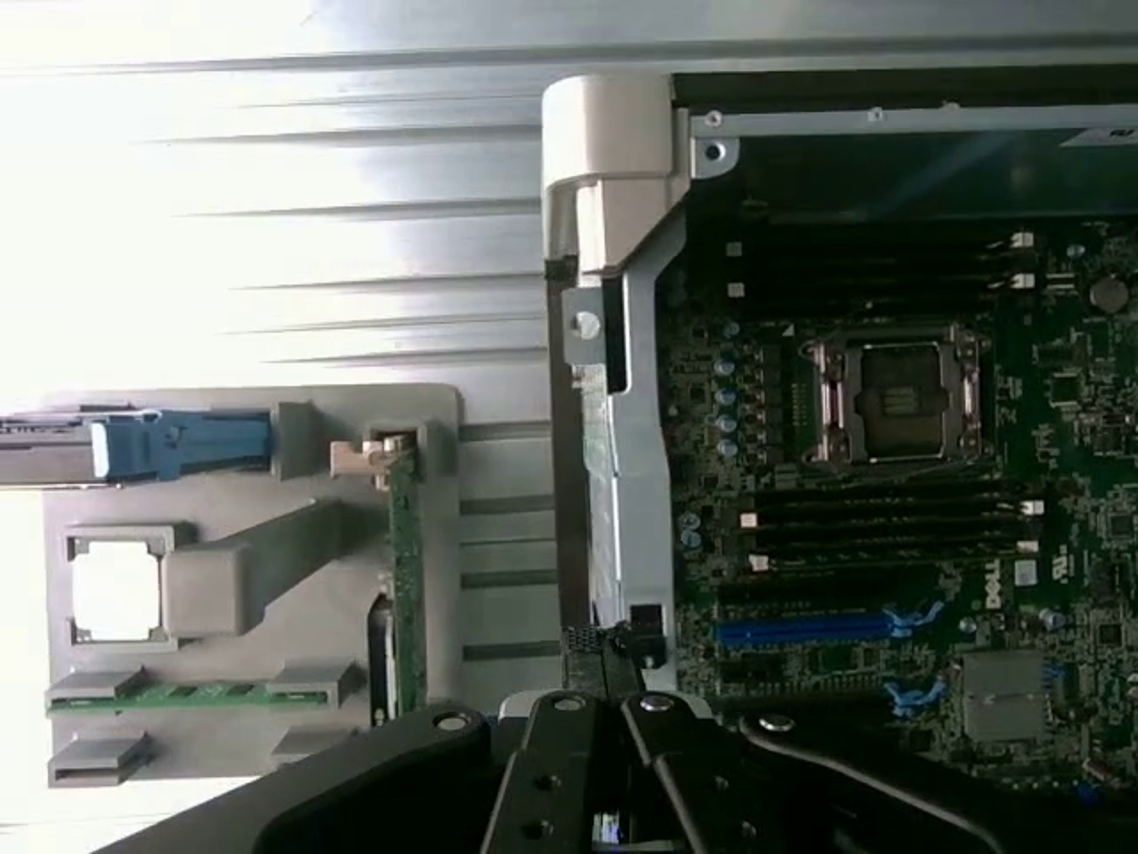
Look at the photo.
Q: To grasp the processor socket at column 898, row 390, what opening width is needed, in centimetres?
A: 8.4 cm
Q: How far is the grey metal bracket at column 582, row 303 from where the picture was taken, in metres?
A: 0.223 m
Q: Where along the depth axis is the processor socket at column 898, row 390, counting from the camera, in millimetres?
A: 360 mm
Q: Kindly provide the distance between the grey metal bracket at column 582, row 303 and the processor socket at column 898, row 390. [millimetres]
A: 217 mm
